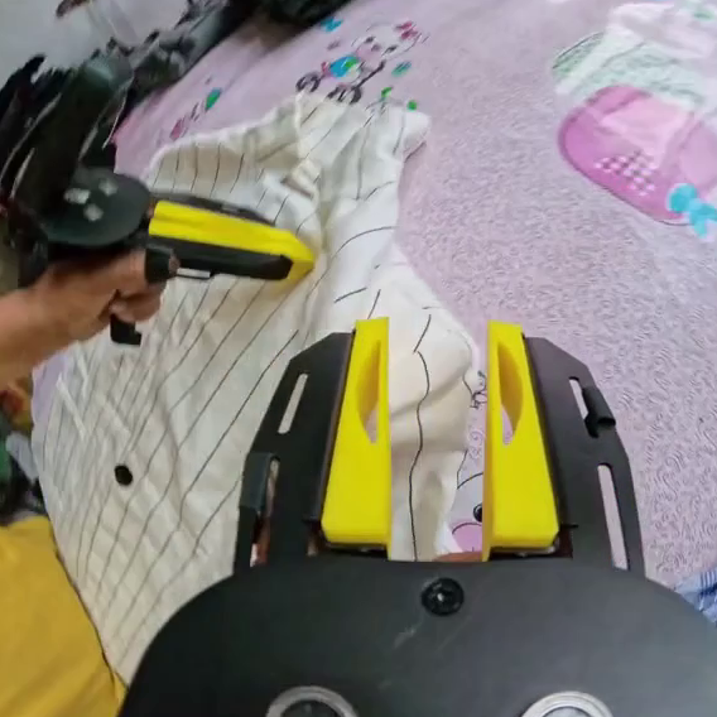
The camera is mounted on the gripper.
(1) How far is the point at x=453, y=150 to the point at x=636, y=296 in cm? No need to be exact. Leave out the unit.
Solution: 15
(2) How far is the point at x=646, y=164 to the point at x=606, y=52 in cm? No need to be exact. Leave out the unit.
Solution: 13
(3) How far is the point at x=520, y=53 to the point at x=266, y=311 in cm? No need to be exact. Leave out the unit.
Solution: 29
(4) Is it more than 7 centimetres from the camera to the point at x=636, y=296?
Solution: Yes
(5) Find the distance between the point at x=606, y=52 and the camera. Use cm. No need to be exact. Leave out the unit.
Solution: 16
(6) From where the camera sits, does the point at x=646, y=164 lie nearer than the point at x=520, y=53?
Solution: Yes
